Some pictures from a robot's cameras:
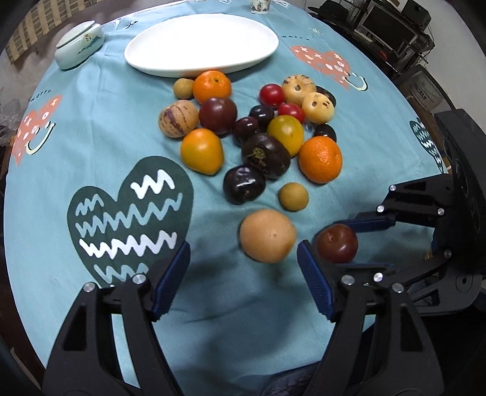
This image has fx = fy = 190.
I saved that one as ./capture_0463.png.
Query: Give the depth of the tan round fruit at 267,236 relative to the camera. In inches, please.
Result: 5.2
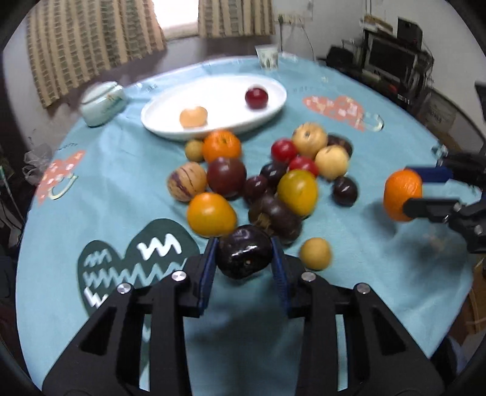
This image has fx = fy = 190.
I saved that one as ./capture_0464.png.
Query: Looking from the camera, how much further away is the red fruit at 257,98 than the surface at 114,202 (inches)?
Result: 3.5
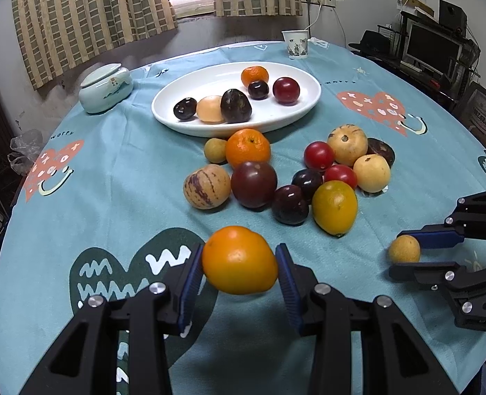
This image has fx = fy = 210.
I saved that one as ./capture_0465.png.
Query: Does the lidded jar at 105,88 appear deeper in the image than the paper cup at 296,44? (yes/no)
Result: No.
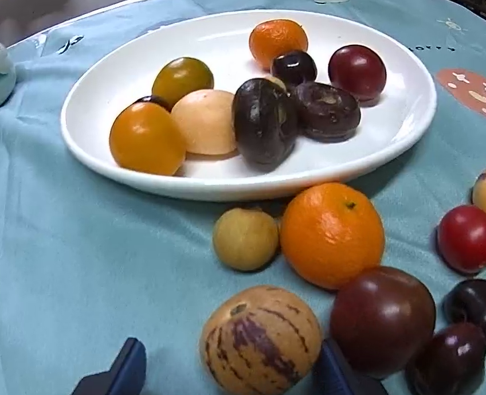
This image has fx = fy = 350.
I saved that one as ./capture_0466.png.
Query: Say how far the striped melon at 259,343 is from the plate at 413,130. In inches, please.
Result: 5.1
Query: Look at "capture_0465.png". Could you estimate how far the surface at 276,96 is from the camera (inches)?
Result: 10.9
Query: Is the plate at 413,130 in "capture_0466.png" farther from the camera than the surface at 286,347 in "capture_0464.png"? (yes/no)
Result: Yes.
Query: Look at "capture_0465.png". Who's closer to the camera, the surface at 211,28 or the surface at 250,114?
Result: surface at 250,114
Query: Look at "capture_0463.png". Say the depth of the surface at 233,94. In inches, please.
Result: 8.2
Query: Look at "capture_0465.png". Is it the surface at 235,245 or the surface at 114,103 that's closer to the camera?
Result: surface at 235,245
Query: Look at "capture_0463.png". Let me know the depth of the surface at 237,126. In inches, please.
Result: 6.6
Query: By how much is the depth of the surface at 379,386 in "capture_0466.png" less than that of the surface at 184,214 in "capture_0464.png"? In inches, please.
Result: 3.6
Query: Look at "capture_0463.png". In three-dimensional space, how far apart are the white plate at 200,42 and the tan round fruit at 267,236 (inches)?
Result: 13.1
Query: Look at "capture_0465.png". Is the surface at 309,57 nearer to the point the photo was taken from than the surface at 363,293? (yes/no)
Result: No.
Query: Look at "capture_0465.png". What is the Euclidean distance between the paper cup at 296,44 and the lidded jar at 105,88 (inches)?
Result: 18.5
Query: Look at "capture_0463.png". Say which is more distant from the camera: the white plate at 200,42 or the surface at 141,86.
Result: white plate at 200,42
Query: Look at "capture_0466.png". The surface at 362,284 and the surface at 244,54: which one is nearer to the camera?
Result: surface at 362,284
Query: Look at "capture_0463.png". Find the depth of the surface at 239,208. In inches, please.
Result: 6.4
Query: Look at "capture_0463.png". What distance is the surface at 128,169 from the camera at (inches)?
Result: 6.2
